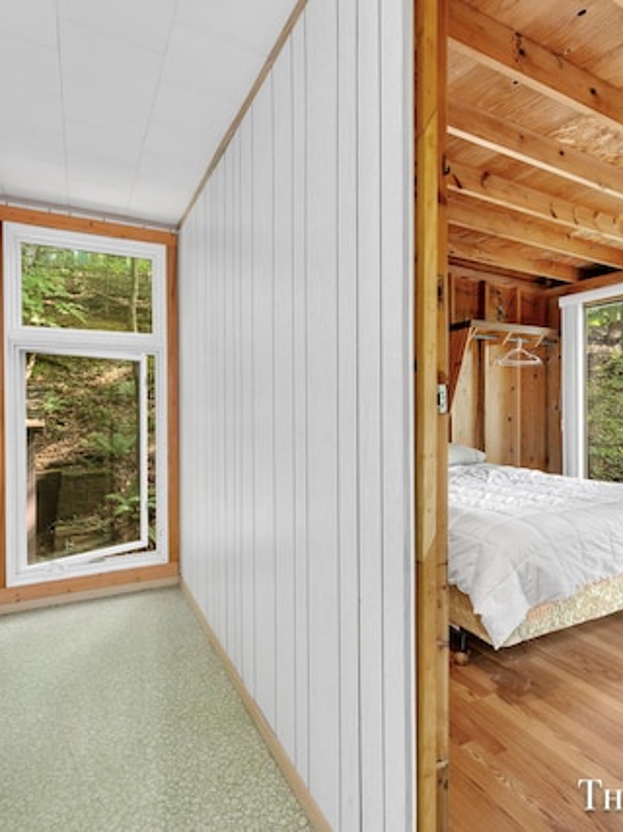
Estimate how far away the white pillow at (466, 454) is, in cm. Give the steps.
Edge pixels: (447, 454), (485, 454)
Real span ≈ 32.3 cm
Span in the image = 485 - 447 = 38 px
Focal length ≈ 500 px
Distance from the camera = focal length × real span / span in the image = 500 × 32.3 / 38 = 425.0 cm
